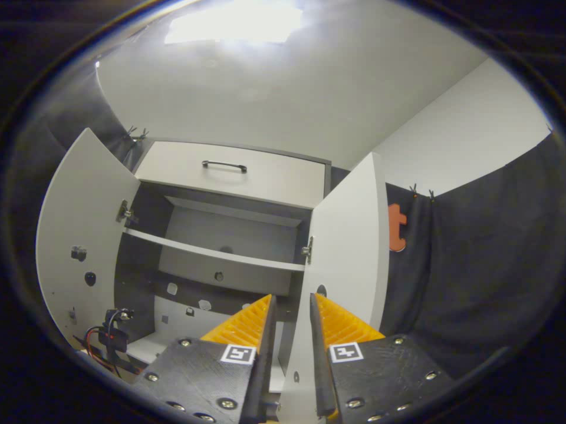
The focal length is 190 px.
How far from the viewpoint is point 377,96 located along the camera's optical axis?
4.461ft

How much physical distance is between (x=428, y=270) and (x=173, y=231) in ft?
4.010

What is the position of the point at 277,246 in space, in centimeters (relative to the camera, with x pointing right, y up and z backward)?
(-2.1, -14.2, -68.0)

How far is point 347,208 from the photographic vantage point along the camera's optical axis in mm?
257

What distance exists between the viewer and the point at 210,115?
1.776 meters

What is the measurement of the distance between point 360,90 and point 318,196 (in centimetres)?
168.1

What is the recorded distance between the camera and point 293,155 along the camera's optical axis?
48.5 centimetres

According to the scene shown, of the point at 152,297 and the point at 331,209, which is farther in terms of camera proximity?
the point at 152,297

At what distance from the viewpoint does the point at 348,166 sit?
2604 mm

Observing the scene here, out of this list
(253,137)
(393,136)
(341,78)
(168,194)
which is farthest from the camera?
(253,137)

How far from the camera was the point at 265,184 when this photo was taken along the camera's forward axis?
43.4 cm

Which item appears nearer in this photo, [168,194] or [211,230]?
[168,194]

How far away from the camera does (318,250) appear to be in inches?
13.70

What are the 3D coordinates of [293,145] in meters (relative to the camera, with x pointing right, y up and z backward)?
(0.132, 0.955, -2.274)

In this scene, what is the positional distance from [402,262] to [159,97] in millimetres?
2659

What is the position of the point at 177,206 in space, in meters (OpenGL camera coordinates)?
(-0.409, 0.027, -0.659)

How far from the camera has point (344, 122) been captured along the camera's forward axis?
1803 mm

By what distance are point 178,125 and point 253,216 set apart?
7.055 ft

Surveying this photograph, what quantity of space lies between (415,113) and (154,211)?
2364mm

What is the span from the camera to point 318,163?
0.489 m

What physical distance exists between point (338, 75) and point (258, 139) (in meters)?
1.291

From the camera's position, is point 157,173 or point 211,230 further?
point 211,230

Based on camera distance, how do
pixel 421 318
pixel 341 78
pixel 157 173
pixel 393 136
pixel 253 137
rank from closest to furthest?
pixel 157 173, pixel 421 318, pixel 341 78, pixel 393 136, pixel 253 137
